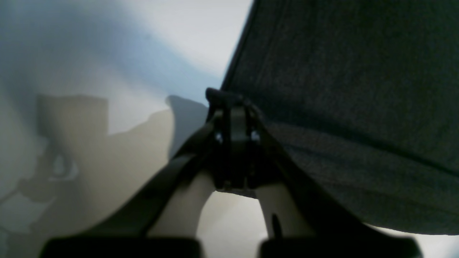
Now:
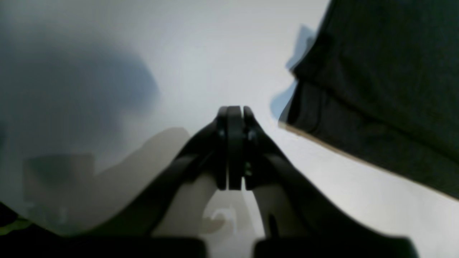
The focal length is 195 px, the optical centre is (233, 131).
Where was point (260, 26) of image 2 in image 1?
[148, 75]
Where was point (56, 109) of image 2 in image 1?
out of view
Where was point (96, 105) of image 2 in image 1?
out of view
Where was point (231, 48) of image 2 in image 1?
[114, 107]
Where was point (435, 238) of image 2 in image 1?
out of view
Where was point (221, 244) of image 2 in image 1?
out of view
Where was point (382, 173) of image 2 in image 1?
hidden
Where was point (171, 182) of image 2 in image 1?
on the gripper
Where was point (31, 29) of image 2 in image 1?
out of view
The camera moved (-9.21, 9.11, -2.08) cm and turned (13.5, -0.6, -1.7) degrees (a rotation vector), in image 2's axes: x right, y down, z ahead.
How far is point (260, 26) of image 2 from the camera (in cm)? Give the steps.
In image 1: (148, 75)
Lens distortion: small
Corrected for the turn = (148, 75) rotated by (-13.5, 0.6, 1.7) degrees = (155, 120)
Shift in x = 155 - 260 = -105 px
Pixels from centre = 155 - 233 = -78 px
Depth = (focal length * move right - pixels from centre * move ahead) / shift = (195 * (-9.21) - (-78) * (-2.08)) / (-105) = (-1795.95 - 162.24) / (-105) = -1958.19 / (-105) = 18.6 cm
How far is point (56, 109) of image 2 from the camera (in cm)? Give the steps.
In image 1: out of view, so can't triangulate
Depth ≈ 14.7 cm
